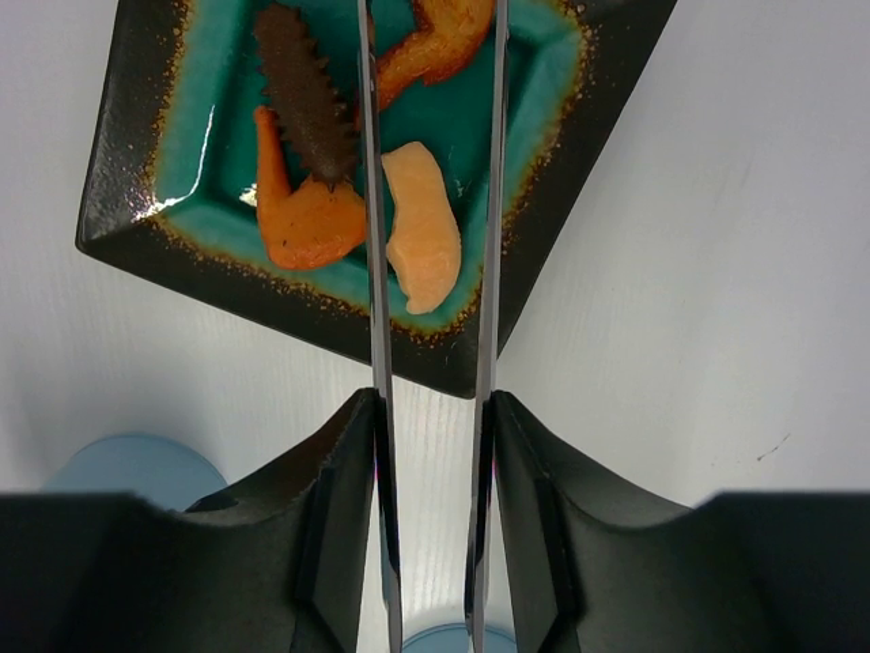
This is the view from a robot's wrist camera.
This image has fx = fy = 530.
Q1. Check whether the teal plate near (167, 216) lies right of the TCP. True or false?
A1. false

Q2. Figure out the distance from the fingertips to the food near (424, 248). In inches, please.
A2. roughly 4.5 in

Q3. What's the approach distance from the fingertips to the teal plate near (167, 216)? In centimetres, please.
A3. 12.0 cm in the pointing direction.

